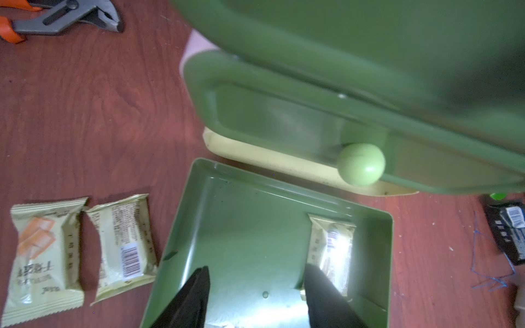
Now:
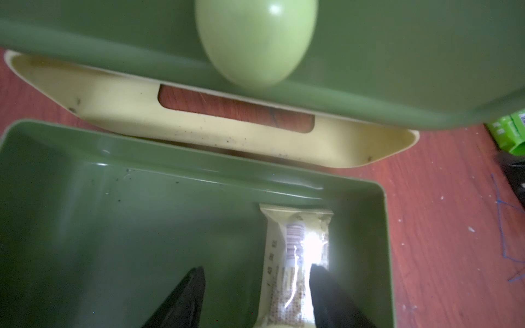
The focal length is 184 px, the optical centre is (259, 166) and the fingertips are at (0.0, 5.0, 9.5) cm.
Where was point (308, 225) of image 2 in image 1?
[341, 232]
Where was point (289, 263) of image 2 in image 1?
[327, 254]
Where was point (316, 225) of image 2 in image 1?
[345, 233]
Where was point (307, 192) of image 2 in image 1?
[340, 209]
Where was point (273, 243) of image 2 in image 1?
[316, 240]
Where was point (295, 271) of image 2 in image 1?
[330, 260]
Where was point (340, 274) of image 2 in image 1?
[357, 265]
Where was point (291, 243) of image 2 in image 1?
[329, 242]
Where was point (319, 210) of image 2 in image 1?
[347, 223]
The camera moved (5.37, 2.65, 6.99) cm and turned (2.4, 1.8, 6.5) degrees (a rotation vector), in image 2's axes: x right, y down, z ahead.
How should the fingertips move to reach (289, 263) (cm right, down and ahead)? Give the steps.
In image 1: (327, 254)
Lens distortion: small
With the camera's turn undone = (327, 254) rotated by (-2.4, -1.8, -6.5) degrees = (332, 254)
Disparity in x = 332 - 289 = 43 px
Pixels from centre = 332 - 259 = 73 px
Depth = (focal length × move right - pixels from centre × move ahead) / disparity = (184 × 5.37 - 73 × 6.99) / 43 = (988.08 - 510.27) / 43 = 477.81 / 43 = 11.1 cm
Right of the camera ≈ 1.8 cm
Down from the camera ≈ 5.5 cm
Offset = (right, down, depth) - fingertips = (1.8, 5.5, 11.1) - (0.0, 5.0, 9.5) = (1.8, 0.5, 1.6) cm
Between the fingers? maybe
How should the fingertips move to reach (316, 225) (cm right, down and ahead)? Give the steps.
In image 1: (345, 233)
Lens distortion: small
With the camera's turn undone = (345, 233) rotated by (-2.4, -1.8, -6.5) degrees = (347, 231)
Disparity in x = 347 - 316 = 31 px
Pixels from centre = 347 - 259 = 88 px
Depth = (focal length × move right - pixels from centre × move ahead) / disparity = (184 × 5.37 - 88 × 6.99) / 31 = (988.08 - 615.12) / 31 = 372.96 / 31 = 12.0 cm
Right of the camera ≈ 3.7 cm
Down from the camera ≈ 3.6 cm
Offset = (right, down, depth) - fingertips = (3.7, 3.6, 12.0) - (0.0, 5.0, 9.5) = (3.7, -1.4, 2.5) cm
Between the fingers? no
